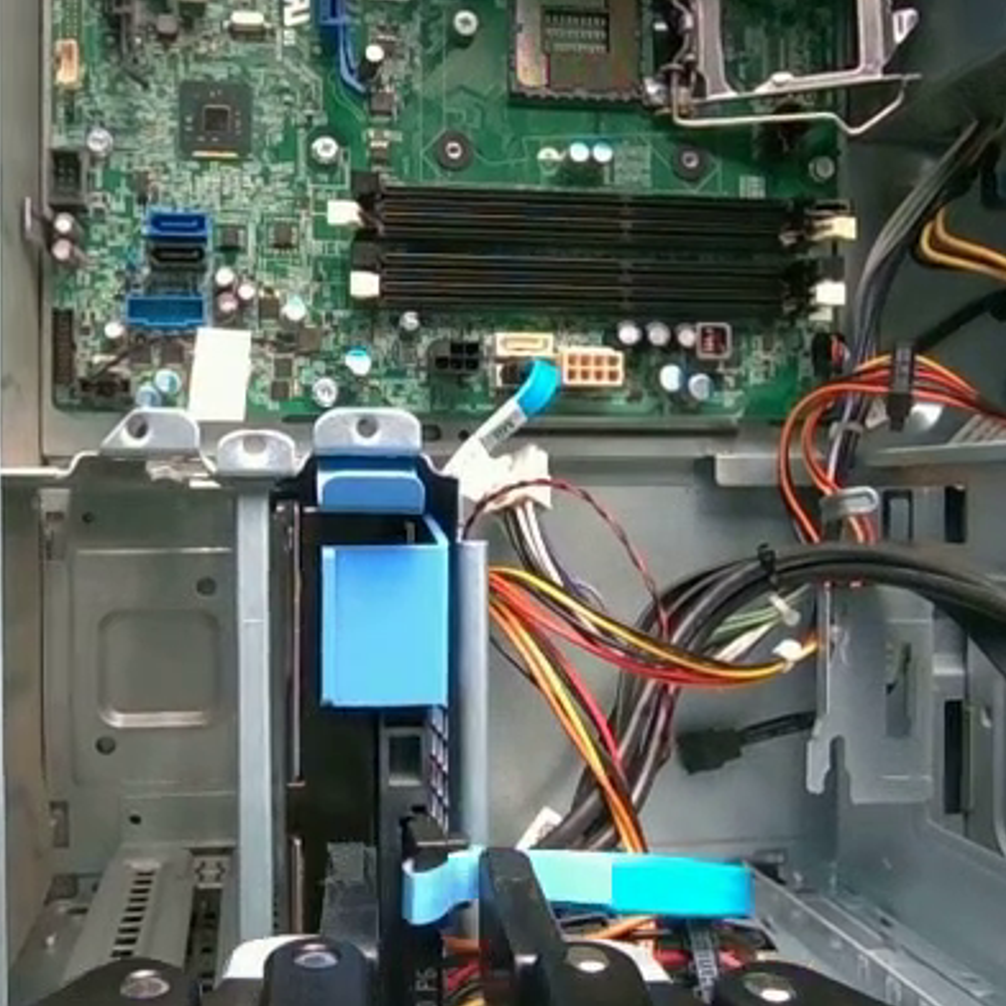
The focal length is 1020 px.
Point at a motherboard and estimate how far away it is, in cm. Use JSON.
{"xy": [380, 157], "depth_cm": 30.1}
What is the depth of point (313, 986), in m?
0.106
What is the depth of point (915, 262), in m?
0.326
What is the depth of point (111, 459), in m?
0.170
